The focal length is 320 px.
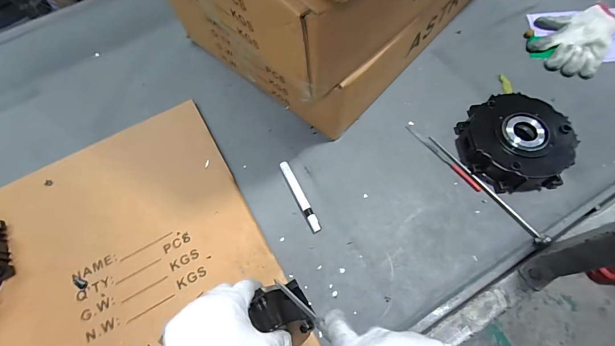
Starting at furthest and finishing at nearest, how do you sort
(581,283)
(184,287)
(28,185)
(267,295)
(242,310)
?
(581,283)
(28,185)
(184,287)
(267,295)
(242,310)

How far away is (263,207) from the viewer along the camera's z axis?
568 millimetres

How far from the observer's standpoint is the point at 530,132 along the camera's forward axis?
1.844 feet

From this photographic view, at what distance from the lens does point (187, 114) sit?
0.647 m

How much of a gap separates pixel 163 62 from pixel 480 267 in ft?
2.483

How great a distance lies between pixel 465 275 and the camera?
1.654 ft

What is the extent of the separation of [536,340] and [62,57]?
1.655 metres

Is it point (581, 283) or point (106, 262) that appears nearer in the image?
point (106, 262)

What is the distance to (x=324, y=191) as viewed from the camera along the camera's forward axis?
57.5 centimetres

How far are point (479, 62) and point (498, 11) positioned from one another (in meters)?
0.150

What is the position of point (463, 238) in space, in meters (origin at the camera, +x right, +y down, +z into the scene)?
(0.261, 0.110, 0.536)

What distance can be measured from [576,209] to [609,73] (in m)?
0.317

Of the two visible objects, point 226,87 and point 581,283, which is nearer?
point 226,87

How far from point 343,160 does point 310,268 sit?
20.2 cm

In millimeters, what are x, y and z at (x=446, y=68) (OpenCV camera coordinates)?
(297, -225, 688)

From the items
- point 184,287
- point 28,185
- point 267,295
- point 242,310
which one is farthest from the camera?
point 28,185

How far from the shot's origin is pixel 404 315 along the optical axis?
480mm

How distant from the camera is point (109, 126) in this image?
0.672 meters

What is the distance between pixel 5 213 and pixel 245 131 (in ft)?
1.465

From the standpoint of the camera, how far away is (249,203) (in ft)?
1.875

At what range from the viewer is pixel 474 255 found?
20.32 inches

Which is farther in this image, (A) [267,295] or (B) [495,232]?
(B) [495,232]

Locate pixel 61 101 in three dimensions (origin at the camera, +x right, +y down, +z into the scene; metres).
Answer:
(-0.523, -0.152, 0.684)
